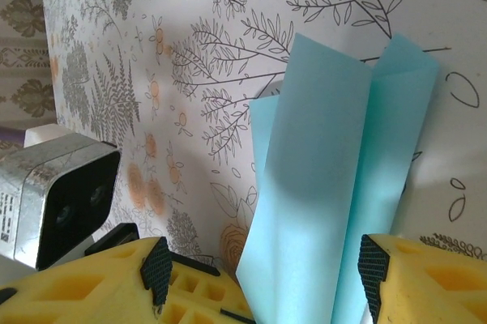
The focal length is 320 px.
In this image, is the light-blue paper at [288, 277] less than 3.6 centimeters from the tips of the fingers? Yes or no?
Yes.
